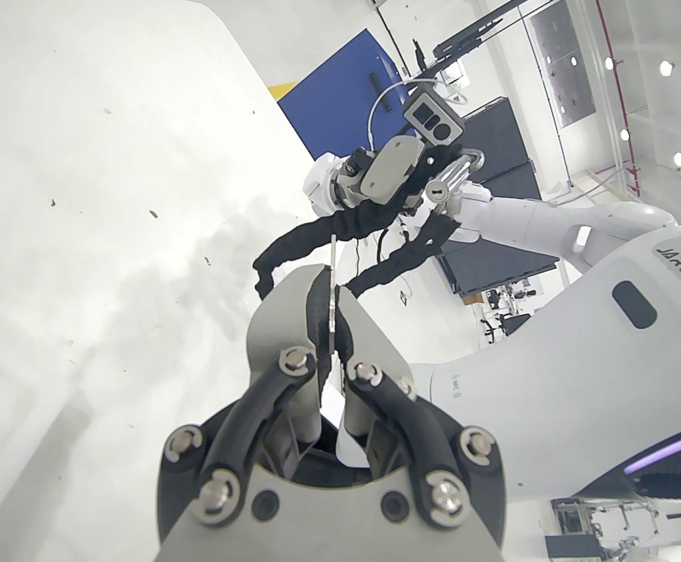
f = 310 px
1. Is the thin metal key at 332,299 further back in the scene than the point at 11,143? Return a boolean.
false
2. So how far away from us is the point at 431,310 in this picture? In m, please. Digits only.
3.951
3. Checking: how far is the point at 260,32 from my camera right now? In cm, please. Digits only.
233.8
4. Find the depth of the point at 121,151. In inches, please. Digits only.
13.5
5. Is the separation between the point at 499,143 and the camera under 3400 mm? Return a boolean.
true
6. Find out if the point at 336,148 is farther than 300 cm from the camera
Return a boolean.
false
